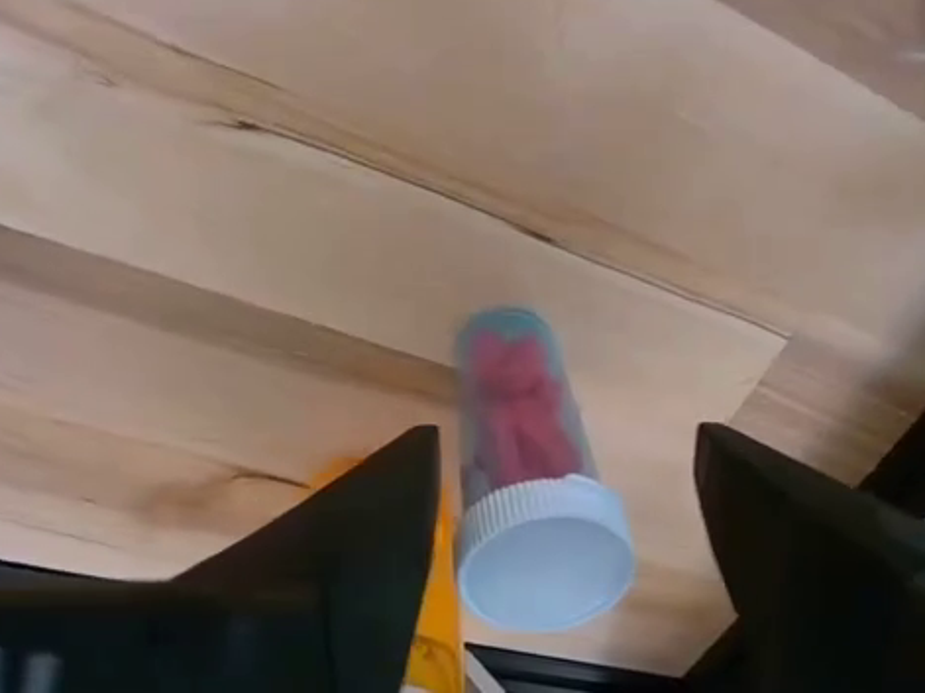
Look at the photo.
The real width of the round white cap is roughly 0.028 m.
The depth at the round white cap is 0.099 m.
